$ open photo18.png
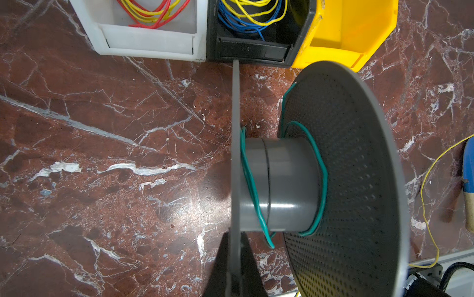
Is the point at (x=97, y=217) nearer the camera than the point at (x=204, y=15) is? no
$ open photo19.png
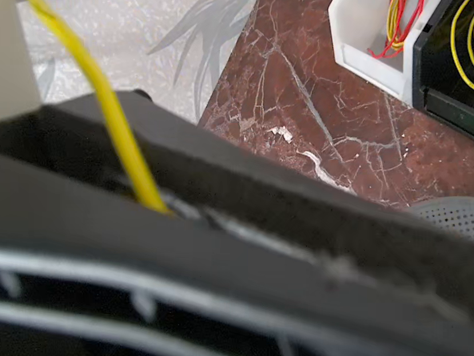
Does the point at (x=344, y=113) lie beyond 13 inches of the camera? yes
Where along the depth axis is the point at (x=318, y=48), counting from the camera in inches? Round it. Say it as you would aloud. twenty inches
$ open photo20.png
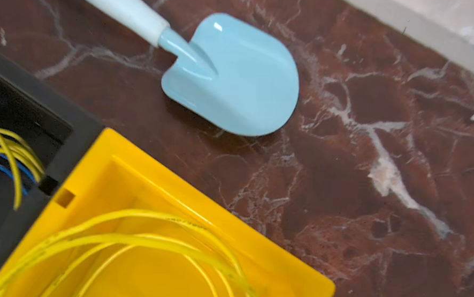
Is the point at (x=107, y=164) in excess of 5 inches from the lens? yes
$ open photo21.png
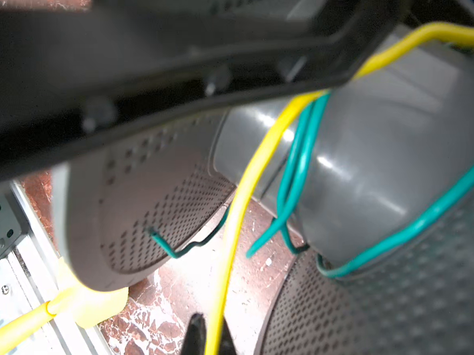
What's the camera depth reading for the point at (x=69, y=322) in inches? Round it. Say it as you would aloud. ten inches
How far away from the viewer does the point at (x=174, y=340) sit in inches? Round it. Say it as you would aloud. ten inches
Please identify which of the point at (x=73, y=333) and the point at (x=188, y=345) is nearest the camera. the point at (x=188, y=345)
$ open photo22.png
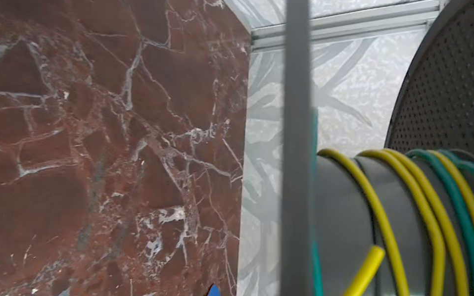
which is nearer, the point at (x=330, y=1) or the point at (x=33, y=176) the point at (x=33, y=176)
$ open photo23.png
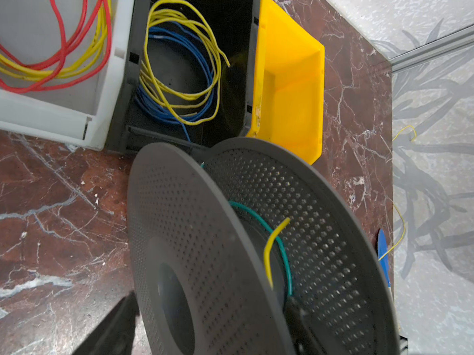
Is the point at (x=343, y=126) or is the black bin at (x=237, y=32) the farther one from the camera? the point at (x=343, y=126)
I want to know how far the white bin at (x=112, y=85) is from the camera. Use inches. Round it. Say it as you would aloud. six inches
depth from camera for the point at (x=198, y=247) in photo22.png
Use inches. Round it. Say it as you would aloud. nineteen inches
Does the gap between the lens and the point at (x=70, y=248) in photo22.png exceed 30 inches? no
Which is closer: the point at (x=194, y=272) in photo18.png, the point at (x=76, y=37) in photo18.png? the point at (x=76, y=37) in photo18.png
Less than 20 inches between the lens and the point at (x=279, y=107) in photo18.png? yes
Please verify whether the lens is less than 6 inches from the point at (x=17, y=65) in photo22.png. no
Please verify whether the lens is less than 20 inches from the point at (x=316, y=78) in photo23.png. yes
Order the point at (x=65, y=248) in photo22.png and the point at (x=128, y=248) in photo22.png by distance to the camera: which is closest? the point at (x=65, y=248) in photo22.png
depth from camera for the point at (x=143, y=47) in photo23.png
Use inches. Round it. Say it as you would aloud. six inches
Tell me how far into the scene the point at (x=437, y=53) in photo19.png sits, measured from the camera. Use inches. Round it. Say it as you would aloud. twelve inches
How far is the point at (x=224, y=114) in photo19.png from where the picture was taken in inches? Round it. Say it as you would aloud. twenty-six inches
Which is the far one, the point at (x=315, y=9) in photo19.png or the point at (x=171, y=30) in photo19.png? the point at (x=171, y=30) in photo19.png
